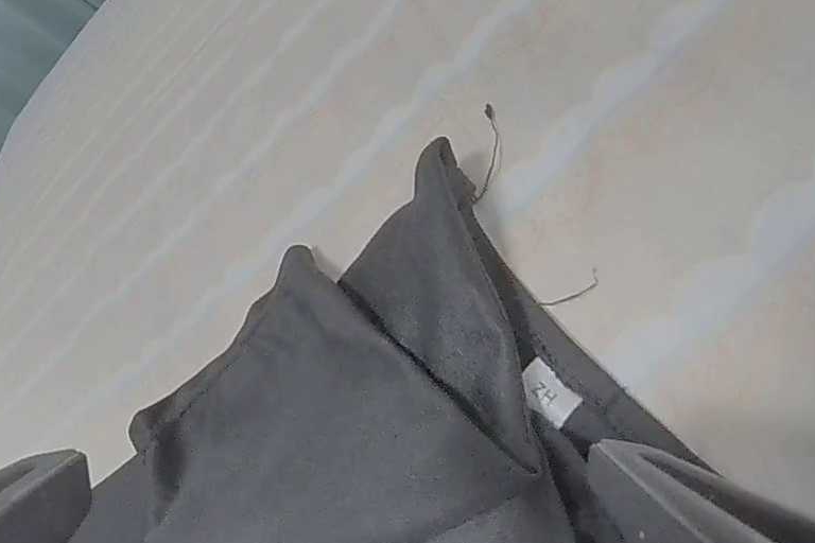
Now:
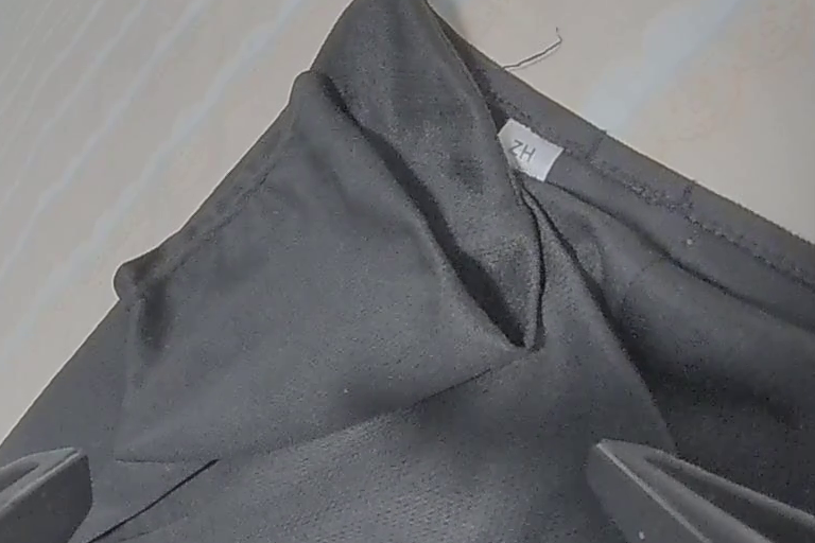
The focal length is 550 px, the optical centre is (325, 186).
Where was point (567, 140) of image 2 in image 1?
[587, 391]
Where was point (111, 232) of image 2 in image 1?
[159, 362]
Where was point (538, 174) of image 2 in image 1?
[555, 420]
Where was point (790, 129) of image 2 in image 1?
[798, 413]
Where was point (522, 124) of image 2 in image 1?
[548, 366]
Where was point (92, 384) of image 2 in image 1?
[123, 511]
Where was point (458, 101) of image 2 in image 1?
[487, 329]
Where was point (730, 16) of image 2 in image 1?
[761, 284]
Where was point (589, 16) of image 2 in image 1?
[626, 261]
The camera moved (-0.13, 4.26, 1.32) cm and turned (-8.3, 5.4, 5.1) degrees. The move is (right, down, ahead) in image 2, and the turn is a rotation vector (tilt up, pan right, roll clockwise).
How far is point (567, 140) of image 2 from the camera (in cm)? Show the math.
Match in image 1: (587, 391)
Lens distortion: too large to triangulate
Estimated depth ≈ 14.0 cm
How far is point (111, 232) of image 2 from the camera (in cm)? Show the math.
Match in image 1: (159, 362)
Lens distortion: too large to triangulate
Estimated depth ≈ 29.5 cm
